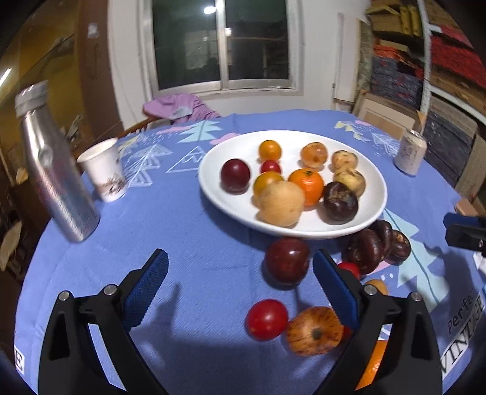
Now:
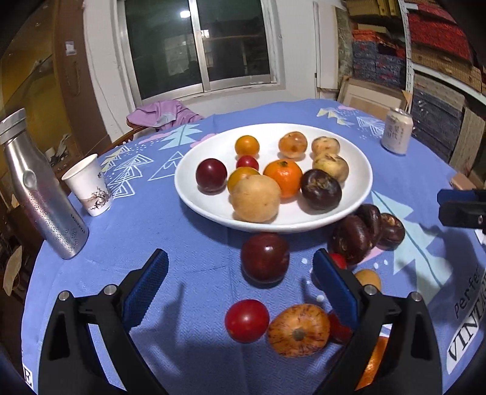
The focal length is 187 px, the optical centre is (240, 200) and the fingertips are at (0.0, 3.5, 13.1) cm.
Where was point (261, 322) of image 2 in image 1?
[281, 322]
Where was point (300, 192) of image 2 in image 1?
[320, 202]
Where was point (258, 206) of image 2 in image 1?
[284, 211]
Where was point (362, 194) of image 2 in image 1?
[378, 209]
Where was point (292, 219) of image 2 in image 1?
[313, 227]
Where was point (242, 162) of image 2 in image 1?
[267, 166]
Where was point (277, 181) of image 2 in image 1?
[302, 189]
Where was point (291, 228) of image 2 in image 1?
[316, 235]
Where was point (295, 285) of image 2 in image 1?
[311, 289]
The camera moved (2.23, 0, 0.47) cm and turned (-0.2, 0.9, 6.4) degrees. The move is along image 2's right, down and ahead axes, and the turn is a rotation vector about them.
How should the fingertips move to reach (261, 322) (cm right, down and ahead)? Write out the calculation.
Same point in image 1: (281, 322)
Lens distortion: too large to triangulate
Estimated depth ≈ 10.1 cm
Right of the camera ≈ 1.4 cm
Down from the camera ≈ 7.9 cm
Offset = (right, down, depth) - fingertips = (1.4, 7.9, 10.1) - (0.0, 3.5, 13.1) = (1.4, 4.4, -3.0) cm
Between the fingers? no
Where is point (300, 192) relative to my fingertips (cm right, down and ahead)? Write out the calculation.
Same point in image 1: (320, 202)
Lens distortion: too large to triangulate
Estimated depth ≈ 21.1 cm
Right of the camera ≈ 7.0 cm
Down from the camera ≈ -0.9 cm
Offset = (right, down, depth) - fingertips = (7.0, -0.9, 21.1) - (0.0, 3.5, 13.1) = (7.0, -4.4, 8.0) cm
Between the fingers? no
